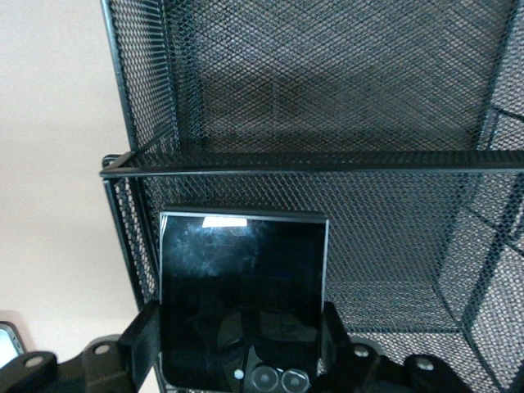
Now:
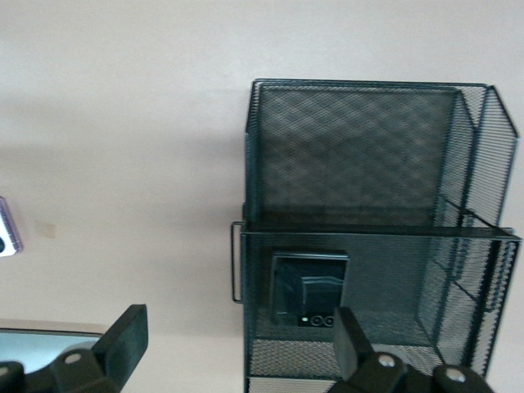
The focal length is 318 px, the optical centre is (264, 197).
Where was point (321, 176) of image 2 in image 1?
[292, 76]
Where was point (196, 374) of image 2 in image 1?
hidden
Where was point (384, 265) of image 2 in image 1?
[391, 218]
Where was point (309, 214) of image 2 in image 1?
[276, 143]
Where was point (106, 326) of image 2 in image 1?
[10, 312]
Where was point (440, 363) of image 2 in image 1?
[473, 360]
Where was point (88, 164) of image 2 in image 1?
out of view
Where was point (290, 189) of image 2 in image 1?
[242, 102]
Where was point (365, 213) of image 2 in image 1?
[365, 138]
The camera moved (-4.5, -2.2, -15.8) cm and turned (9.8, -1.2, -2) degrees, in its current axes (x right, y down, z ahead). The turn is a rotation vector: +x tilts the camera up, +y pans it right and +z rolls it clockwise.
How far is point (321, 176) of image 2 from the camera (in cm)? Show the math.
In image 1: (292, 76)
Lens distortion: small
With the camera's turn undone = (292, 76) rotated by (-9.8, 1.2, 2) degrees = (300, 136)
Parallax in y = 136 − 176 = -40 px
Pixels from centre = 136 − 197 = -61 px
Depth = (focal length × move down − pixels from centre × move ahead) ÷ parallax = (318 × (-2.2) − (-61) × (-15.8)) ÷ (-40) = (-699.6 − 963.8) ÷ (-40) = -1663.4 ÷ (-40) = 41.6 cm
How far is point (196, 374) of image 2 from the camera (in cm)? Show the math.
In image 1: hidden, so can't triangulate
Depth ≈ 51.9 cm
